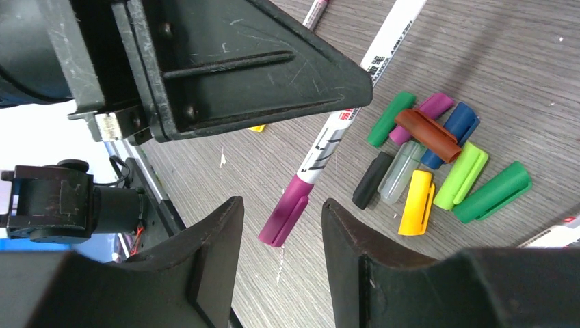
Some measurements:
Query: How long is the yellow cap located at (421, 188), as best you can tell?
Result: 40 mm.
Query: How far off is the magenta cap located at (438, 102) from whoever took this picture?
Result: 180 mm.
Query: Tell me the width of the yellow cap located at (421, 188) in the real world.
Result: 15 mm.
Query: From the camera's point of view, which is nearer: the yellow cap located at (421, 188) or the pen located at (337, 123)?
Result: The pen.
